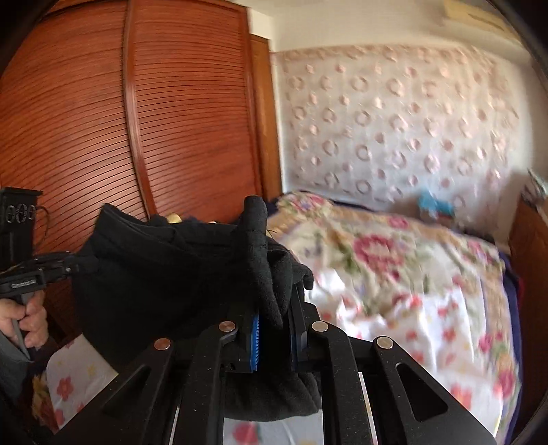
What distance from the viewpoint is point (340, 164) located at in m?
1.867

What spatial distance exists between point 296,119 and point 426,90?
1303mm

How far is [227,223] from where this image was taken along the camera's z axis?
1242 mm

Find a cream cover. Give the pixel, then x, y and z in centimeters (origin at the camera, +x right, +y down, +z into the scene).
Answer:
[370, 246], at (47.5, 6.3, 97.2)

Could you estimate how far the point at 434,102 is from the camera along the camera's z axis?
1.073 meters

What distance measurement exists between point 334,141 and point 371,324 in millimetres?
1698

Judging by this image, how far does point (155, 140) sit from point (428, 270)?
1.341 meters

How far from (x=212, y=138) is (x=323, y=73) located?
1355 millimetres

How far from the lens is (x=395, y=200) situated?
5.507ft

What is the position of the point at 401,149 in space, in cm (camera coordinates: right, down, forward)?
(107.4, -70.4, 145.0)

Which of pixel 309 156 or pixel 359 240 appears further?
pixel 309 156

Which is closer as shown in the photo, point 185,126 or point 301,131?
point 185,126

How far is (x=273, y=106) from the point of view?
77.64 inches

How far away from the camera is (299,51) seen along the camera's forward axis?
4.967ft

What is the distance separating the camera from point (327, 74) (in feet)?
4.911

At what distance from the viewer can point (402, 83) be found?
3.804 ft

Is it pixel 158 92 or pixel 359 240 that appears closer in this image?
pixel 158 92

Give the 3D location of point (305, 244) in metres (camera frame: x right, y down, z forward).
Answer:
(0.156, 0.049, 1.022)
